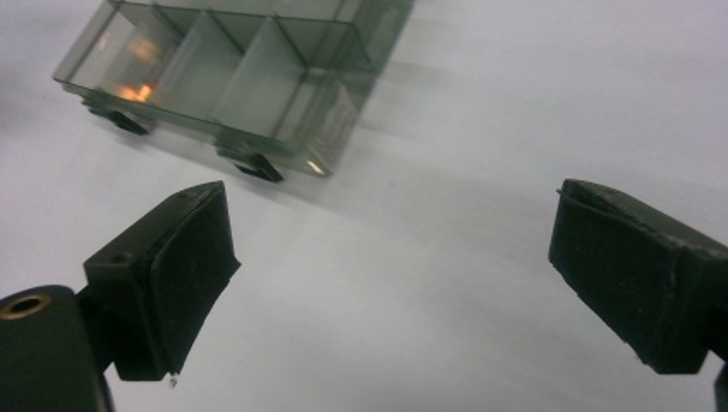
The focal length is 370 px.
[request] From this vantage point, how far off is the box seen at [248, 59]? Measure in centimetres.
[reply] 18.4 centimetres
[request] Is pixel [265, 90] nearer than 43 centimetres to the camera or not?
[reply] Yes
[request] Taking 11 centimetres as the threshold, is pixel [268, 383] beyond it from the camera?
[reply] Yes
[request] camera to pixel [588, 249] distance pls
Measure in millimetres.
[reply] 77 millimetres
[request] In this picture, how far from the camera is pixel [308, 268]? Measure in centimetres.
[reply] 17.8 centimetres
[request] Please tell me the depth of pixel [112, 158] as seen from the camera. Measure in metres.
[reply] 0.253 metres
